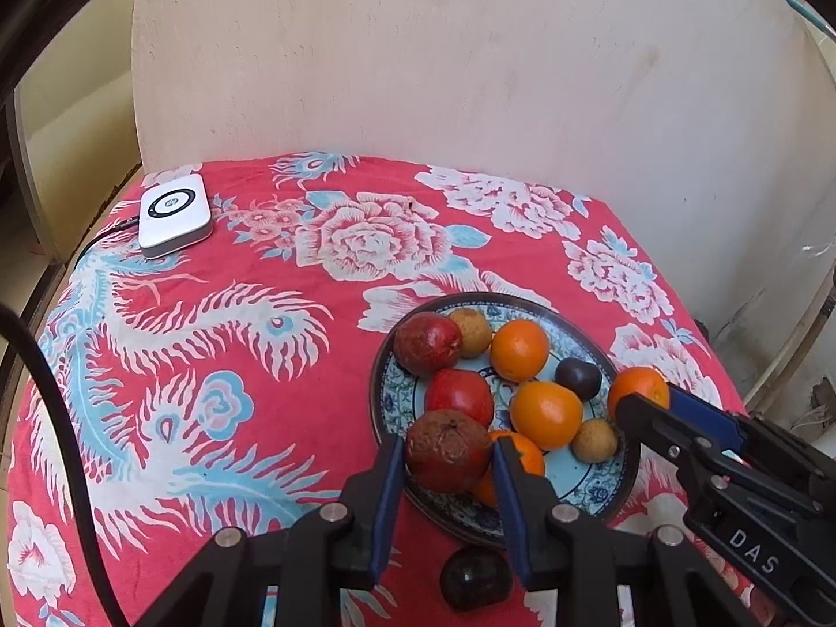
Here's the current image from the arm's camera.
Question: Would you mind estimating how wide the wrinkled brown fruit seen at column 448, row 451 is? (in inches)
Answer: roughly 1.1 in

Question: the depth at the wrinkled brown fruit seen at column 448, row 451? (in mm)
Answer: Approximately 108 mm.

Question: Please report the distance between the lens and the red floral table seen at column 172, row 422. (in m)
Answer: 0.128 m.

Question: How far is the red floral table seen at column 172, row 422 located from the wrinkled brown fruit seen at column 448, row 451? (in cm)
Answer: I'd say 13.1 cm.

